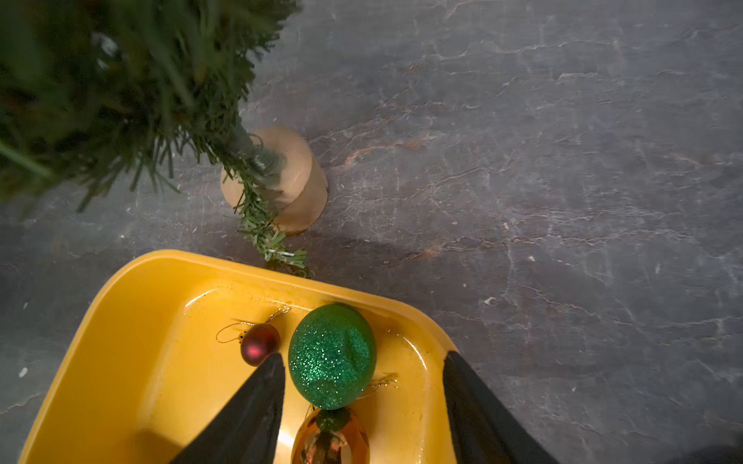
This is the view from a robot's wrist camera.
Out of the glittery green ornament at pixel x=331, y=347 and the dark red ball, closest to the camera is the glittery green ornament.
The width across the glittery green ornament at pixel x=331, y=347 works out to 2.1 in.
